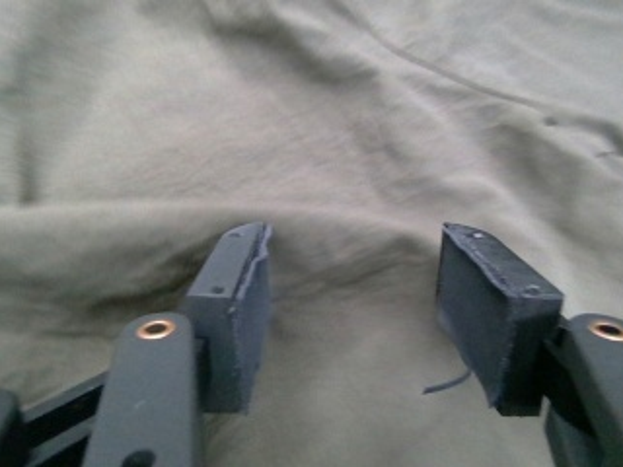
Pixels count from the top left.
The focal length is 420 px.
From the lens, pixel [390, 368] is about 0.119 m away.
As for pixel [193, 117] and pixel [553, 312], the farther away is pixel [193, 117].
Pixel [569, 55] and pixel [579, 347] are 0.200 m apart.
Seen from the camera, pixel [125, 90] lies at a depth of 0.168 m.
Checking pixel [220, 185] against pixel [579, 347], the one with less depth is pixel [579, 347].
